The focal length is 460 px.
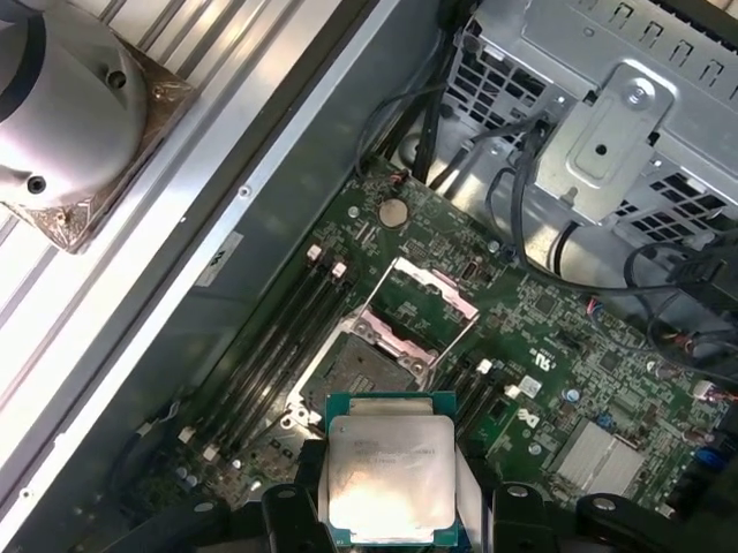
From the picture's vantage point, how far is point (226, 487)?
0.310 meters

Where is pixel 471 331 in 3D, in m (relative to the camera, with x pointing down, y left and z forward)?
(0.034, -0.072, 0.315)

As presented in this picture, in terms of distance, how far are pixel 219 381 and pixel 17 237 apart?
0.670ft

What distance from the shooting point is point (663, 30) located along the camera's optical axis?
0.242 m

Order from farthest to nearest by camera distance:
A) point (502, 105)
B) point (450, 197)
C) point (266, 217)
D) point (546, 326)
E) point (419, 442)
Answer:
point (450, 197), point (546, 326), point (502, 105), point (266, 217), point (419, 442)

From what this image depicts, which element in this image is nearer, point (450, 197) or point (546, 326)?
point (546, 326)

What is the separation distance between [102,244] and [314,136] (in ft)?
0.750

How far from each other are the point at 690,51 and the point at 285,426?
1.073 feet

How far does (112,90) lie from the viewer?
0.318m

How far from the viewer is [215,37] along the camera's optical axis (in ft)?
1.184

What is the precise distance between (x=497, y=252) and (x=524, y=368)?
81mm

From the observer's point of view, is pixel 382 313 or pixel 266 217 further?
pixel 382 313

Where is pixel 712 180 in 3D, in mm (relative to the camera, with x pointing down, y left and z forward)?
(-54, -184, 241)

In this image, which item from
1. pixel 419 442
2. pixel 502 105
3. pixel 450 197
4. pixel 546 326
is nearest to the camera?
pixel 419 442

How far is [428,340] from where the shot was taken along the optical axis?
0.316m

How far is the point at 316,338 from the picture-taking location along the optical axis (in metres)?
0.316

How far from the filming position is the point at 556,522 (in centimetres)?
10.7

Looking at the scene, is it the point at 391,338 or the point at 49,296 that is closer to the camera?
the point at 391,338

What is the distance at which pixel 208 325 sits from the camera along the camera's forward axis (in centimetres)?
26.1

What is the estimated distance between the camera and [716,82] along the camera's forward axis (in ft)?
0.792

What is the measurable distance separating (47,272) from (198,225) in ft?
0.843

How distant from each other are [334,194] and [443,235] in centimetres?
8.1

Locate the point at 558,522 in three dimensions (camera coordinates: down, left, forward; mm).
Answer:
(57, -45, 107)
